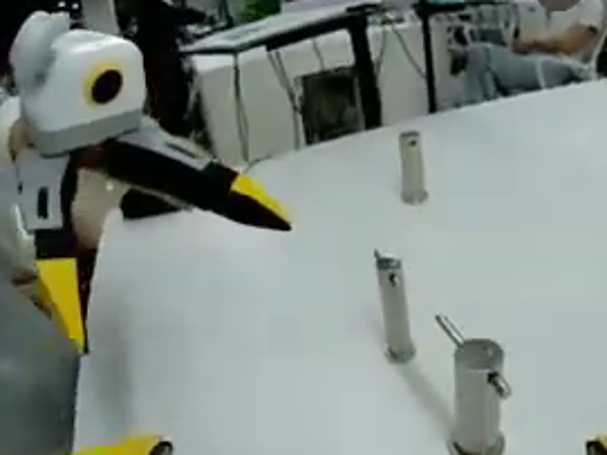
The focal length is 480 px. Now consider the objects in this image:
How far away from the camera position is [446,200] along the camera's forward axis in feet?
1.378

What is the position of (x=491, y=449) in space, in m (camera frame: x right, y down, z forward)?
(0.082, 0.101, 0.184)

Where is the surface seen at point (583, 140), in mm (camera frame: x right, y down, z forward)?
(335, -109, 494)

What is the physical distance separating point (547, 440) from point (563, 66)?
2087 millimetres

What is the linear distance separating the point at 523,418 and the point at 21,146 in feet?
1.061

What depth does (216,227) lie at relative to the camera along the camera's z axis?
46.9 cm

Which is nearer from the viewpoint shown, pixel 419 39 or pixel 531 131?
pixel 531 131

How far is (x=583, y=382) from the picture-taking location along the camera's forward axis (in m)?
0.207

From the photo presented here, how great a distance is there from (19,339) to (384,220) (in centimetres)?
31.4

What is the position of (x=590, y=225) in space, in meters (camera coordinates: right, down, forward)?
(0.230, -0.003, 0.332)

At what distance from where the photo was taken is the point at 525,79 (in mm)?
1874

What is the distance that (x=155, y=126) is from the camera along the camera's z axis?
0.313m

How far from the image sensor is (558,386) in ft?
0.689

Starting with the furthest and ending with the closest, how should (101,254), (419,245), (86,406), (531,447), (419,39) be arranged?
(419,39)
(101,254)
(419,245)
(86,406)
(531,447)

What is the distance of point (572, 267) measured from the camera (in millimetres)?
293

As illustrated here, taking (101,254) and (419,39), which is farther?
(419,39)

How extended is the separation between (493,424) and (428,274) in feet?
0.520

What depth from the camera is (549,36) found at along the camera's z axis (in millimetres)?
1866

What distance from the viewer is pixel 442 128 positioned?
0.606m

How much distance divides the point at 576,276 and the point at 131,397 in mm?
306

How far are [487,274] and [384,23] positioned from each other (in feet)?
6.524

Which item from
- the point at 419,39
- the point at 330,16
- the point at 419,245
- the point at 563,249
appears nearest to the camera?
the point at 563,249

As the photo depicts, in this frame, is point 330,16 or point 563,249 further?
point 330,16
